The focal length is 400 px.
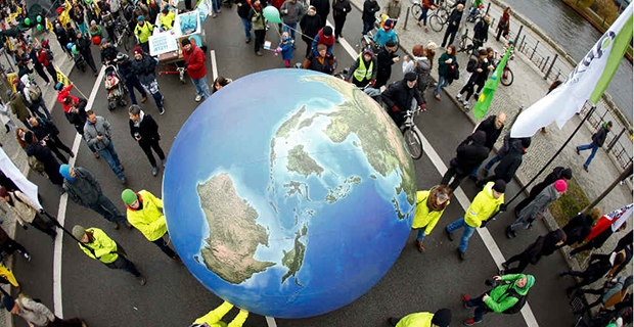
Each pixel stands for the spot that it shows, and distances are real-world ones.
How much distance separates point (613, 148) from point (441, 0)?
7.37 m

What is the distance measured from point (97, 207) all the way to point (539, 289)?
28.9 ft

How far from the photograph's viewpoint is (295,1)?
11688 mm

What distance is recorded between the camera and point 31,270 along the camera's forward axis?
7.85 meters

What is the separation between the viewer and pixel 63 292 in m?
7.52

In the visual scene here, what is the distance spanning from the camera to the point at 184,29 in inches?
470

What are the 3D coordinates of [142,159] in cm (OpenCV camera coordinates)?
(-431, -9, 981)

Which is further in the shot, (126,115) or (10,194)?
(126,115)

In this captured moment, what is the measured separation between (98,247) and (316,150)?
14.4 feet

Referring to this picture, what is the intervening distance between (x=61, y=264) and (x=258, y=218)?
19.2 feet

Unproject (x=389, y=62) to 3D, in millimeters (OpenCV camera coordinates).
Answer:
(1799, -2513, 9898)

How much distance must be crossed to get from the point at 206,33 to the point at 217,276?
10959 mm

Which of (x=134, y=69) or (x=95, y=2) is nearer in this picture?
(x=134, y=69)

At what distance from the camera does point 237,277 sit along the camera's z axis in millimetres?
4695

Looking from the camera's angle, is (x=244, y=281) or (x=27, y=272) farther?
(x=27, y=272)

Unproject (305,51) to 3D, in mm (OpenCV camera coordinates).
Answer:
(-381, -3631, 12867)

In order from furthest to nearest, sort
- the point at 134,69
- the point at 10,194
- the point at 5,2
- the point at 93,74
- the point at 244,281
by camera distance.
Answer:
the point at 5,2
the point at 93,74
the point at 134,69
the point at 10,194
the point at 244,281

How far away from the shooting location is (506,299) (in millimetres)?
6008

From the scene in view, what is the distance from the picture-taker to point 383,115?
18.1 feet

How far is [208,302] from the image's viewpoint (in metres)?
7.35

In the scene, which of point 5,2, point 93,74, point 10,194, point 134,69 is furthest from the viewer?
point 5,2

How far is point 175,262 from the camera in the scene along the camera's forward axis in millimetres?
7887

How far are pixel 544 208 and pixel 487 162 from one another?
2201mm
